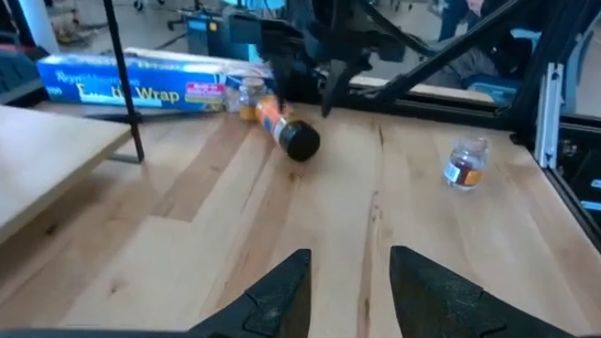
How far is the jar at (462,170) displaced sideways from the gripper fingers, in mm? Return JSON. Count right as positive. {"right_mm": 161}
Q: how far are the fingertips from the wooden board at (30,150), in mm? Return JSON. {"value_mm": 369}
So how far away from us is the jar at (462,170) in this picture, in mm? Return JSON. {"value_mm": 414}
